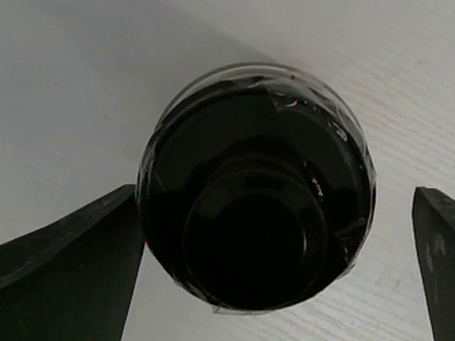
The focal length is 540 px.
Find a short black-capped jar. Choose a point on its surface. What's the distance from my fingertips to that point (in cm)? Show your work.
Where the fingertips would meet: at (278, 199), depth ≈ 14.9 cm
Short black-capped jar: at (258, 173), depth ≈ 10.6 cm
Ahead = object depth − fingertip depth = 10.6 − 14.9 = -4.3 cm
Right of the fingertips ≈ -0.2 cm
Down from the fingertips ≈ -1.0 cm
Straight-line distance = √(ahead² + right² + down²) = √((-4.3)² + (-0.2)² + (-1.0)²) = 4.4 cm
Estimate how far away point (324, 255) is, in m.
0.11
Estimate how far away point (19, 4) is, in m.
0.22
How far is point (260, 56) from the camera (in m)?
0.23
